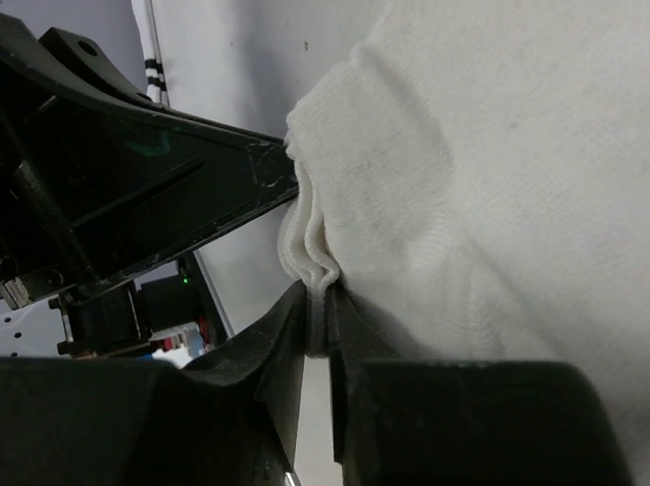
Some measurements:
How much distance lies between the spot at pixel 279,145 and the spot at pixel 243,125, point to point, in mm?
92 millimeters

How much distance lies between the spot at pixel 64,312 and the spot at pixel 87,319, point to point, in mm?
22 millimeters

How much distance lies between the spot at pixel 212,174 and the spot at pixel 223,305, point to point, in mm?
287 millimeters

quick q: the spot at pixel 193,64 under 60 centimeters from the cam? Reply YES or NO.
YES

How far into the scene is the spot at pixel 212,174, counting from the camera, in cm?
13.5 centimeters

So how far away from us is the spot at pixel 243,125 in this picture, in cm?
21.2 centimeters

